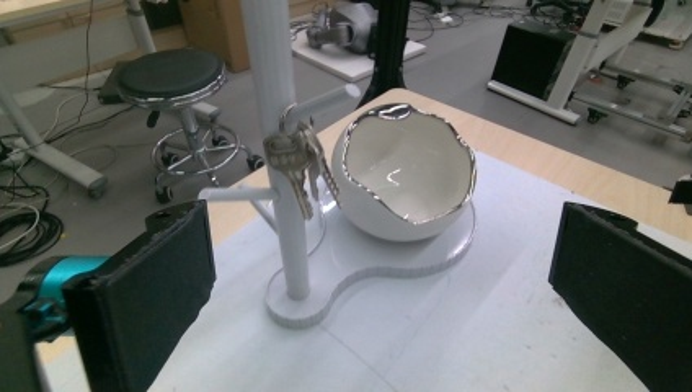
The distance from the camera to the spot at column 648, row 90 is 2.01 metres.
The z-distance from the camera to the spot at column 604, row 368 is 0.28 metres.
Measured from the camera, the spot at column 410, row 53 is 2.29 metres away.
